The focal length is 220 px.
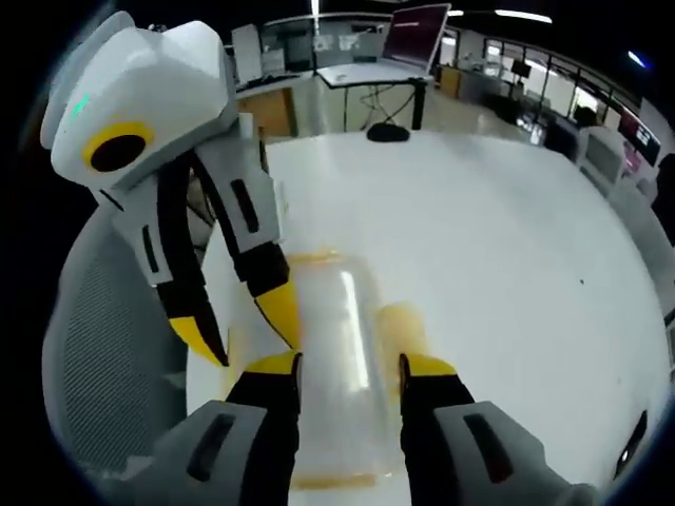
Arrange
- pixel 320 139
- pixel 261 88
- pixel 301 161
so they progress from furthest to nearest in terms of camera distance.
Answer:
pixel 261 88 → pixel 320 139 → pixel 301 161

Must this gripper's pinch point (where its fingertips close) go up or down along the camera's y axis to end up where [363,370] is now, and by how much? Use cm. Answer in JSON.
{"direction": "down", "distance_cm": 5.1}

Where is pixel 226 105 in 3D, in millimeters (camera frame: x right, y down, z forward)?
(-46, -57, 62)

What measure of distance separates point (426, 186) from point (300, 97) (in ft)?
6.234

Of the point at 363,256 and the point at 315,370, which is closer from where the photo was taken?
the point at 315,370

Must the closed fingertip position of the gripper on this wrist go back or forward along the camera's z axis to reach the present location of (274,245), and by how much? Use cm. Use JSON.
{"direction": "back", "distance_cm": 2.3}

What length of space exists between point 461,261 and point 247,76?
10.392 ft

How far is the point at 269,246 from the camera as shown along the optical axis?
0.104 metres

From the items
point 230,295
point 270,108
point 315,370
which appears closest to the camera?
point 315,370

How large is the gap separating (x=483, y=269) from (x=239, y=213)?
27.0 cm

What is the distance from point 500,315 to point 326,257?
0.220 metres

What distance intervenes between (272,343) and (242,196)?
0.540 feet

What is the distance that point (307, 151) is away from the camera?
0.444 m

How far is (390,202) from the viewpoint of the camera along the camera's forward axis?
322 mm

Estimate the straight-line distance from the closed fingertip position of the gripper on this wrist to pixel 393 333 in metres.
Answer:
0.090

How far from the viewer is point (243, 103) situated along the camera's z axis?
1.317m

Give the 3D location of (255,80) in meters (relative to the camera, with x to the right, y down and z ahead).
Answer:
(-0.806, -1.561, 1.403)

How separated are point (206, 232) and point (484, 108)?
5212 millimetres

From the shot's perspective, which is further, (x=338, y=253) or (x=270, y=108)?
(x=270, y=108)

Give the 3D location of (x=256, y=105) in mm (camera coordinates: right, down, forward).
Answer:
(-713, -1195, 1376)

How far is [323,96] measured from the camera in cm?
168.7

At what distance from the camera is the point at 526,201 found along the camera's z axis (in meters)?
0.325

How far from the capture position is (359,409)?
0.545 ft

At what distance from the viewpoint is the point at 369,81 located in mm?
406

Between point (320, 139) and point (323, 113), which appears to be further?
point (323, 113)

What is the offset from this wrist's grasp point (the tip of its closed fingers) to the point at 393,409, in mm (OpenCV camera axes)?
(31, 83, 36)

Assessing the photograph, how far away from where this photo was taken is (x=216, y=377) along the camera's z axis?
0.599 feet
